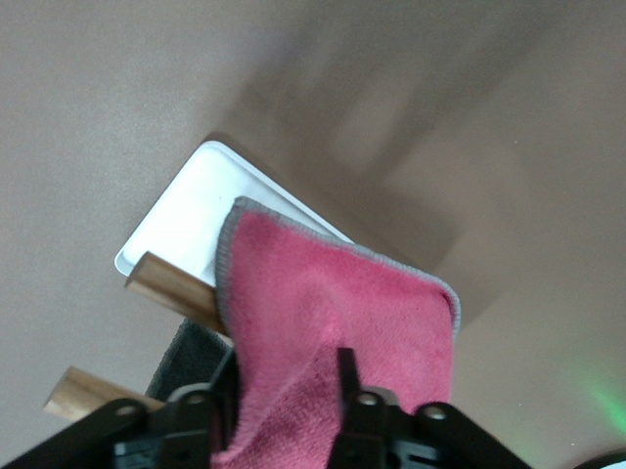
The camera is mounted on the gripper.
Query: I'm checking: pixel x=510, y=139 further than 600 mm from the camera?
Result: No.
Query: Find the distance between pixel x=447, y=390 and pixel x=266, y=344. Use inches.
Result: I get 4.2 in.
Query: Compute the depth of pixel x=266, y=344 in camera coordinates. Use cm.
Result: The depth is 13.7 cm.
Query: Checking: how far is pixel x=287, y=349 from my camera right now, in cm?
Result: Roughly 14.1 cm.
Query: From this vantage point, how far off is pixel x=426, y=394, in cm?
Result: Close to 17.8 cm.
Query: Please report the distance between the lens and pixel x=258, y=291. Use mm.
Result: That's 147 mm.
